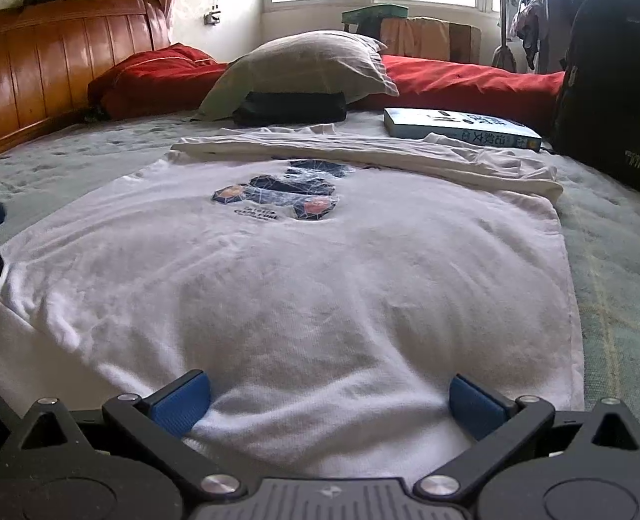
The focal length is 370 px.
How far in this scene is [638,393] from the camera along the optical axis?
0.120 metres

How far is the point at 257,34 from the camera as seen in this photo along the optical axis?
2426mm

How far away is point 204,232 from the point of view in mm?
242

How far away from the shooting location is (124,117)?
3.333ft

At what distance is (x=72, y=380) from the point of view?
5.34 inches

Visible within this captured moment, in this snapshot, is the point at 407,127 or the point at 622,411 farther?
the point at 407,127

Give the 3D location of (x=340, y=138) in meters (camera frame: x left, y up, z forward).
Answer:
(-0.026, 0.157, 0.463)

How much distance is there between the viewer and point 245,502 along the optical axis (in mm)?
50

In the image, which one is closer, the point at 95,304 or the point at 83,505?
the point at 83,505

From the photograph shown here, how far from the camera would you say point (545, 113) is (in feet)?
2.210

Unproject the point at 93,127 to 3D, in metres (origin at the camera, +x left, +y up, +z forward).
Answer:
(0.679, 0.411, 0.926)

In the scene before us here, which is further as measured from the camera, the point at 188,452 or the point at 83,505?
the point at 188,452

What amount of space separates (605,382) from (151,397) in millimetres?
186

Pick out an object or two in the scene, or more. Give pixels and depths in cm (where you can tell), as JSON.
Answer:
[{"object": "red quilt", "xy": [469, 79], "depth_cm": 77.2}, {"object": "T-shirt", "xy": [293, 267], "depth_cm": 20.0}, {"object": "grey pillow", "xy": [302, 67], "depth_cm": 72.9}, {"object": "wooden headboard", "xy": [28, 67]}, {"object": "light blue book", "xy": [459, 127], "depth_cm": 54.2}]

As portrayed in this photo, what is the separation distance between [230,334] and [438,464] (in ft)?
0.328

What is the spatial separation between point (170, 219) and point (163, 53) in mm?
1248

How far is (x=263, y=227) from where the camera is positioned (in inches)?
9.70

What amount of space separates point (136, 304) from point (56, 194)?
30.2cm
